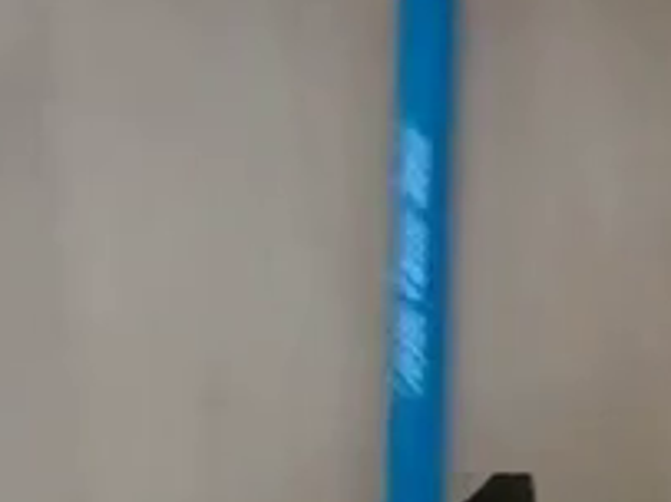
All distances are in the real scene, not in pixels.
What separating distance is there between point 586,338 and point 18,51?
91 mm

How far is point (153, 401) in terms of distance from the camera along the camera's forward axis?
0.495 feet

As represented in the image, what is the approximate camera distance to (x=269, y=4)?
153 mm

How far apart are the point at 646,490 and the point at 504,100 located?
5.4 cm

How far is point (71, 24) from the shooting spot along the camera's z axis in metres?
0.162

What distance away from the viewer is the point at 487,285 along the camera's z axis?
0.138 meters

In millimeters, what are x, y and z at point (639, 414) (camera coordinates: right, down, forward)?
(38, 20, 129)

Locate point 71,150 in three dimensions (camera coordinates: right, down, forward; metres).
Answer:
(-0.036, -0.014, 0.160)

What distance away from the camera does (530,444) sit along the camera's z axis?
0.134 m

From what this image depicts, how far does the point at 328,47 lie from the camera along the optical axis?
0.149 metres

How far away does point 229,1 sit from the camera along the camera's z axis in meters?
0.155

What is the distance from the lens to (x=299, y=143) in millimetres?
149

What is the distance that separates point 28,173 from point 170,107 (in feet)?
0.076

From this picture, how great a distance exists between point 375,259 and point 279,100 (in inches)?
1.01

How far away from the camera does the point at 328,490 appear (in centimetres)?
14.1

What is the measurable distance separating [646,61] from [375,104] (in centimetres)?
3.6

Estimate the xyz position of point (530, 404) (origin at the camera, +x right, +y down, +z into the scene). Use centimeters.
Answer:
(2.5, 2.0, 13.4)

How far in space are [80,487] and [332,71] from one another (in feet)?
0.218
